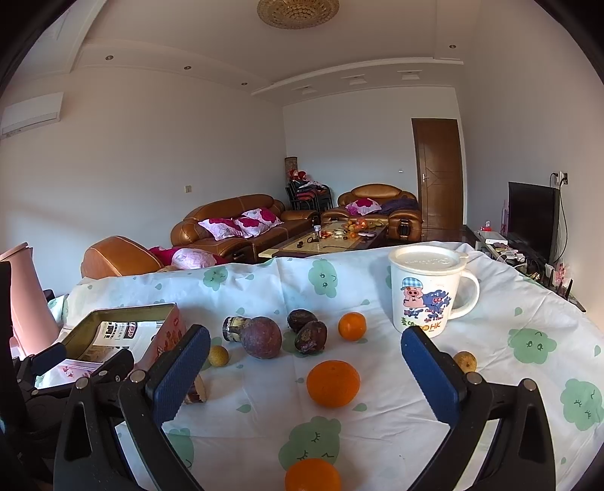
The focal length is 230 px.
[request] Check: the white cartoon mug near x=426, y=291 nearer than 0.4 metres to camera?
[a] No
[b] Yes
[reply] [b] Yes
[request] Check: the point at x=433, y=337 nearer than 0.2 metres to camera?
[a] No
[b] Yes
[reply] [a] No
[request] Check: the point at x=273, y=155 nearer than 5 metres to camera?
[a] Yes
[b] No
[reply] [a] Yes
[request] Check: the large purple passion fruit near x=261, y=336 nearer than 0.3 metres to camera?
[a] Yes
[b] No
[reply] [a] Yes
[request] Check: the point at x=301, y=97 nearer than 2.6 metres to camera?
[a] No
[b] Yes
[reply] [a] No
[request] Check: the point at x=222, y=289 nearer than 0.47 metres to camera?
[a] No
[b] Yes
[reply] [b] Yes
